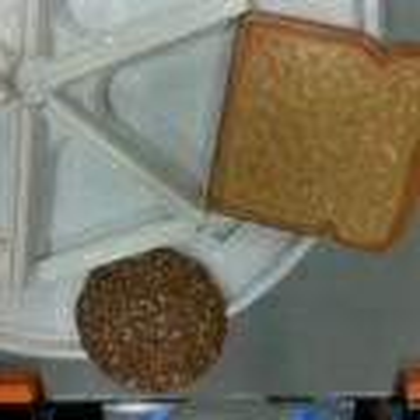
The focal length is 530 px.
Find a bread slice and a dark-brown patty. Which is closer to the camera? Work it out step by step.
Bread slice: pixel (316, 131), depth ≈ 20.6 cm
Dark-brown patty: pixel (152, 316), depth ≈ 25.4 cm
Comparison: 20.6 < 25.4
Closer: bread slice
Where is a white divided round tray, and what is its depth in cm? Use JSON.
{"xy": [131, 96], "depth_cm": 22.2}
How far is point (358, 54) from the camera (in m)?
0.193
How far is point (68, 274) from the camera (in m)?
0.246
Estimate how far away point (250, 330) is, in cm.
37.1
